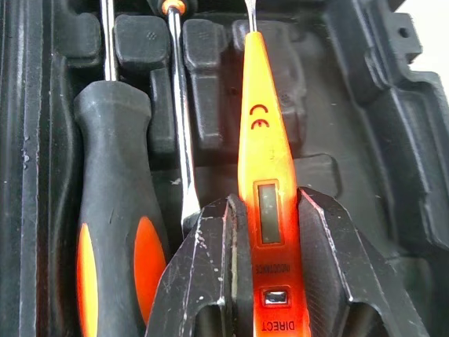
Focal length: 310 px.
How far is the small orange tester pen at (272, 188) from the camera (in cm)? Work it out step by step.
Physical size ≈ 1.7 cm
Opposite edges: (240, 191), (296, 186)
Apparent size = √((296 - 240)² + (191 - 186)²) = 56 px
Depth = focal length × physical size / apparent size = 310 × 1.7 / 56 = 9.4 cm
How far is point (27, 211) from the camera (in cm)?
8.2
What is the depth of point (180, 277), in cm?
6.2
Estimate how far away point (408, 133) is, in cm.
11.7
